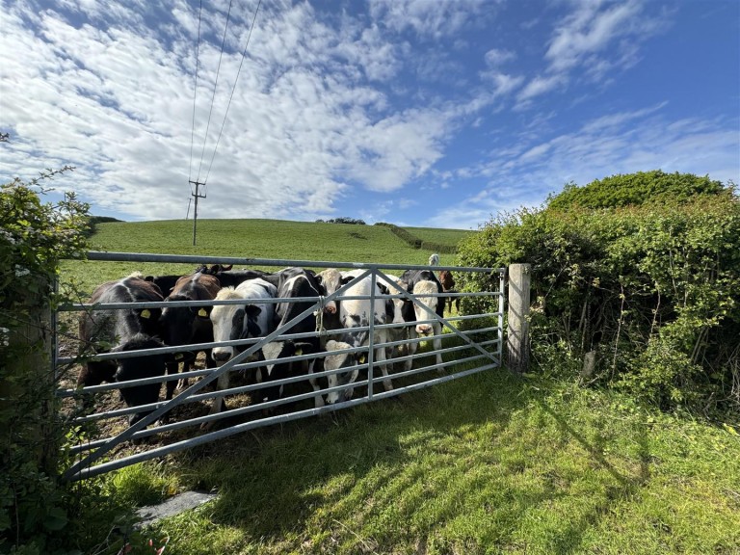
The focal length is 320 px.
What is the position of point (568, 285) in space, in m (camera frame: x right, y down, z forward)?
(2.83, 0.12, 4.55)

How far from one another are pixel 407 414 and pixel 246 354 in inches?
79.3

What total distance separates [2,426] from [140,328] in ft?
5.91

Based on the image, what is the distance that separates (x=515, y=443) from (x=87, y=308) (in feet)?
12.4

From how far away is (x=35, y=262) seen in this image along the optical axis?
174 cm

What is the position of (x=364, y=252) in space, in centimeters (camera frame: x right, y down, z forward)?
(-57, -265, 3456)

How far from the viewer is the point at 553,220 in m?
5.00

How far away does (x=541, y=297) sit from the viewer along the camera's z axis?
187 inches

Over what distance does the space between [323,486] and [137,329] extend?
8.08 ft

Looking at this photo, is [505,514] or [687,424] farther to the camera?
[687,424]

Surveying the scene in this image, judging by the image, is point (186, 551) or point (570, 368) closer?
point (186, 551)

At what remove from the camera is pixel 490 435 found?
11.2ft

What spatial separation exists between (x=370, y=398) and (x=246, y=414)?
147 cm

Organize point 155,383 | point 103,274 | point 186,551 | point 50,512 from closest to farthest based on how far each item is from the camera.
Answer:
point 50,512 < point 186,551 < point 155,383 < point 103,274

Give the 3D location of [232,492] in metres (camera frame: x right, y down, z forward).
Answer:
(-1.10, 1.73, 2.57)

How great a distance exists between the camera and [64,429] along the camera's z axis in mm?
1994

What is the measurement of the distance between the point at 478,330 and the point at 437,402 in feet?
3.86

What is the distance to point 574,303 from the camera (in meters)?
4.67

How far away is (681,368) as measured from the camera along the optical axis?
3635mm

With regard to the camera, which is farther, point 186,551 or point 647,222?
point 647,222

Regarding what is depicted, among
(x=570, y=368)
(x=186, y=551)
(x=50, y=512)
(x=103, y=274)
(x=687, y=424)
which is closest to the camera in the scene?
(x=50, y=512)

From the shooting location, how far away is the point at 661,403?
3.85 m

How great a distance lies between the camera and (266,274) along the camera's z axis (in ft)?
21.9
